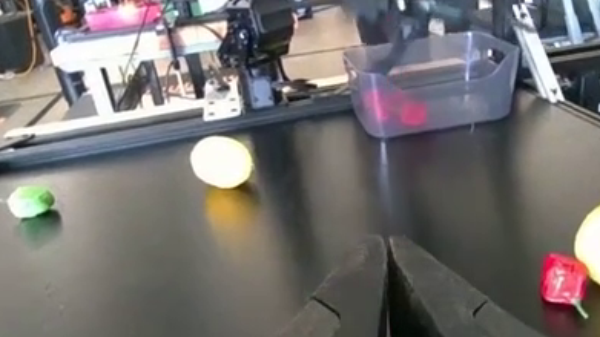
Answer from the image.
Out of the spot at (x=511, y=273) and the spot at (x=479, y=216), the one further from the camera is the spot at (x=479, y=216).
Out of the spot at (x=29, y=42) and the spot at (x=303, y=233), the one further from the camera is the spot at (x=29, y=42).
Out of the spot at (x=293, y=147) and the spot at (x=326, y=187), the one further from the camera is the spot at (x=293, y=147).
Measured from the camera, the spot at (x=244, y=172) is 507 mm away.
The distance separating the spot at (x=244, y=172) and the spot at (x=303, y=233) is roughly 116 mm.
